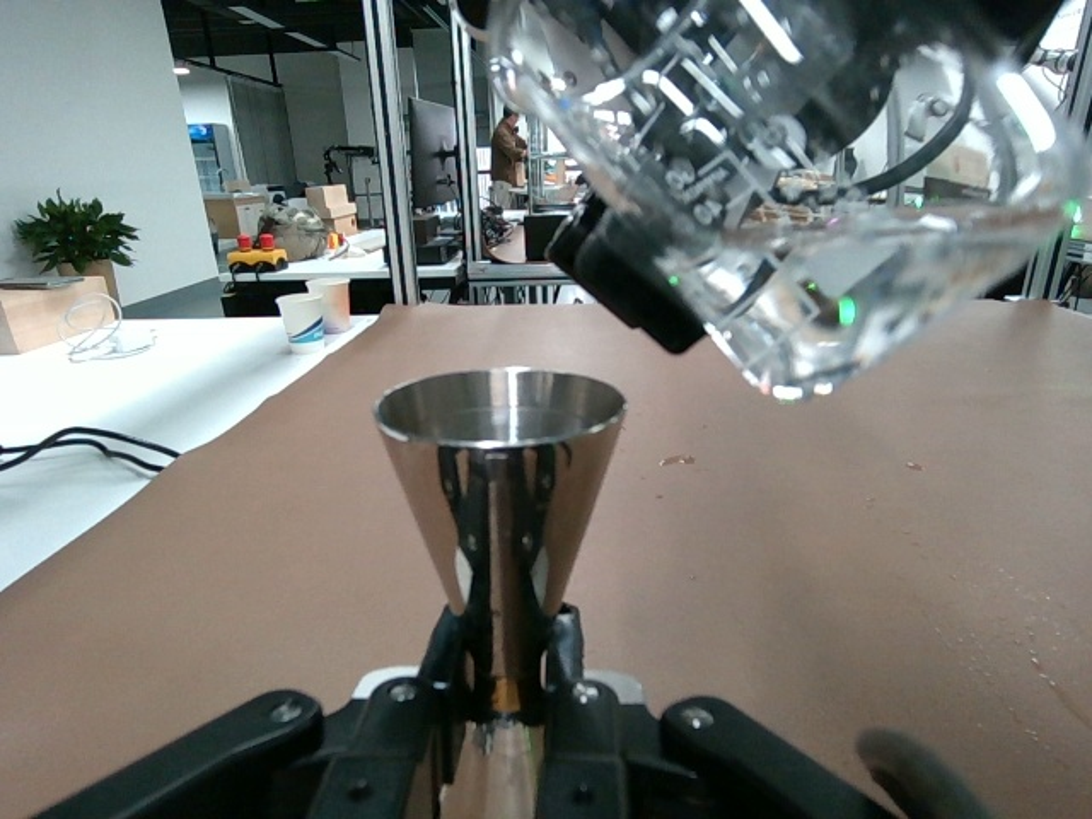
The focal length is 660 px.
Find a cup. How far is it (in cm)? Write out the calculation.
Location: (335, 289)
Edge pixels: (328, 278), (328, 333)
Apparent size = 333 - 278 = 55 px
Real size ≈ 9.1 cm
Depth = focal length * real size / apparent size = 660 * 9.1 / 55 = 109.2 cm
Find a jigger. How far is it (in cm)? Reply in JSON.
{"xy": [499, 453], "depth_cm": 10.3}
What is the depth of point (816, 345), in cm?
17.7
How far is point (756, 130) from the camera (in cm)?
17.1
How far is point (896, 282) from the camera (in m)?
0.165
